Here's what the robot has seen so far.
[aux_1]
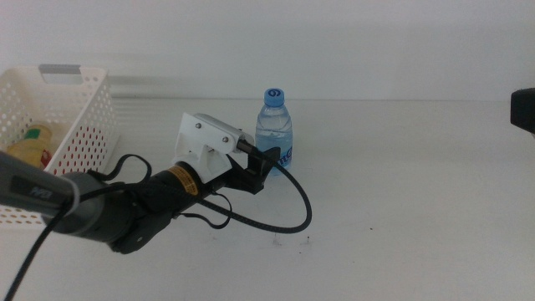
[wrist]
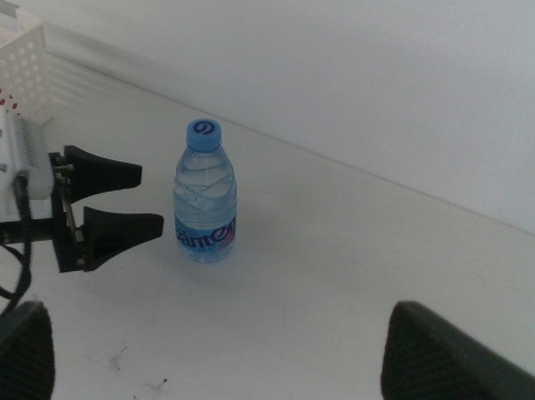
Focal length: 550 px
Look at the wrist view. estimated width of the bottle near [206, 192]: 6 cm
